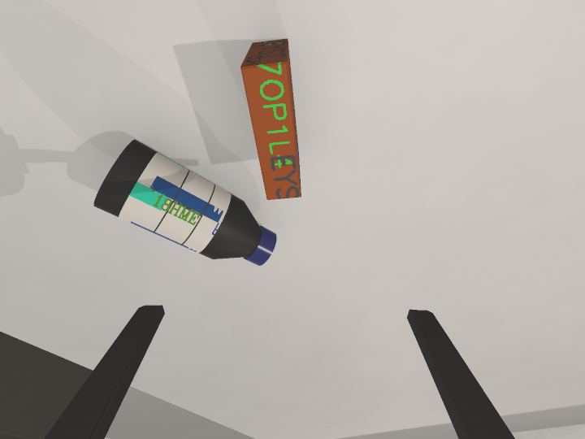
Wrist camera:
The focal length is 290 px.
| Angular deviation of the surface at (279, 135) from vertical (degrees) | 90 deg |
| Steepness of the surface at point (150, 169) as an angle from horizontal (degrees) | 69 deg |
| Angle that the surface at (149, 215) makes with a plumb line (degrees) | 83 deg |
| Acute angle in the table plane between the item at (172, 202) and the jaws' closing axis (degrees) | 37 deg |
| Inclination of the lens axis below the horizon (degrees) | 49 deg |
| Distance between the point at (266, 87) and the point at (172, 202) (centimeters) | 9.7 centimeters |
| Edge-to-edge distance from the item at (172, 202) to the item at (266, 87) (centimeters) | 3.6 centimeters |
